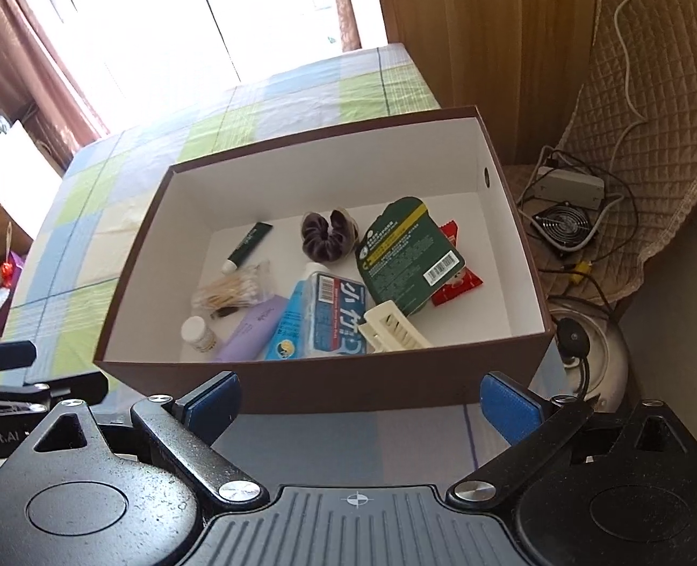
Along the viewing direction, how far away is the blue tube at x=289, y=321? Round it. 0.37 m
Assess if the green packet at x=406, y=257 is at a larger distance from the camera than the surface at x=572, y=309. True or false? False
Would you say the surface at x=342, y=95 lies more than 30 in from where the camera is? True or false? False
